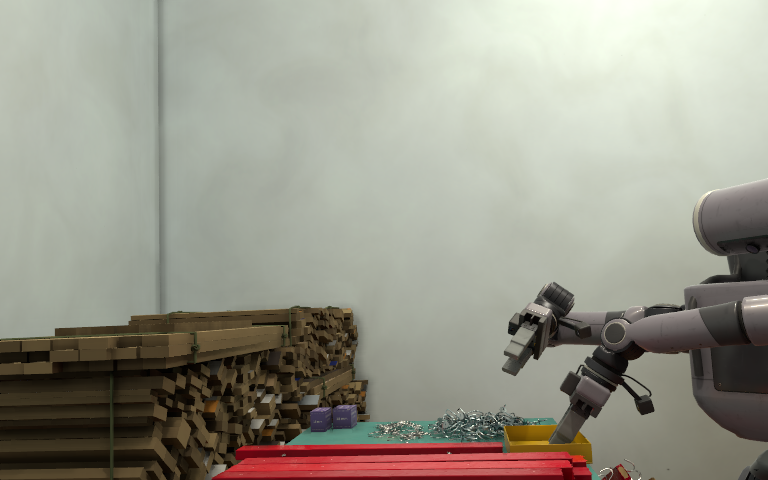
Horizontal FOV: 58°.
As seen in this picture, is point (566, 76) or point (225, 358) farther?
point (566, 76)

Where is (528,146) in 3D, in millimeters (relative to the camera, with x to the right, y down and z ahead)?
(534, -345, 2541)

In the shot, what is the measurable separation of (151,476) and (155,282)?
1.57 meters

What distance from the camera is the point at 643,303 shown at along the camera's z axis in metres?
2.43

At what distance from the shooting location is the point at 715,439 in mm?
2360

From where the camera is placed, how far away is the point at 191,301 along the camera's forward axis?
2.64 metres

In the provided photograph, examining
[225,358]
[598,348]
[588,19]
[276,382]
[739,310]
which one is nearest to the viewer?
[739,310]

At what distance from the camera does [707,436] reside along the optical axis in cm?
236.4

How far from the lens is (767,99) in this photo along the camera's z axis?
2.45 metres

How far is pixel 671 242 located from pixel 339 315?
1204 millimetres

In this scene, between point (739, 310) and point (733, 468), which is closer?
point (739, 310)

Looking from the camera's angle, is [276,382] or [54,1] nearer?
[276,382]

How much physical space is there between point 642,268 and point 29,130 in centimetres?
201.9

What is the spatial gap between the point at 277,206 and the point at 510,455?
5.825ft

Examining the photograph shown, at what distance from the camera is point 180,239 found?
8.756 ft

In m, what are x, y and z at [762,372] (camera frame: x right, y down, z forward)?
(0.671, 0.235, 1.219)

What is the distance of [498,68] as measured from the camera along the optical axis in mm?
2584

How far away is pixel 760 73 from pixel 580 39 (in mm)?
643

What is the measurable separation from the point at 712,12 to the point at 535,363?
1.43 meters

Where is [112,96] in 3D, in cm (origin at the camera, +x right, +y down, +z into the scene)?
(-93.8, -49.6, 237.7)

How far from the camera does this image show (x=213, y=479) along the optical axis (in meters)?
0.96

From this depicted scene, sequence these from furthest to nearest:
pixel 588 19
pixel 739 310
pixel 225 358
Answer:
pixel 588 19 → pixel 225 358 → pixel 739 310

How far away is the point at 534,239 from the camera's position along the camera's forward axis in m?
2.50
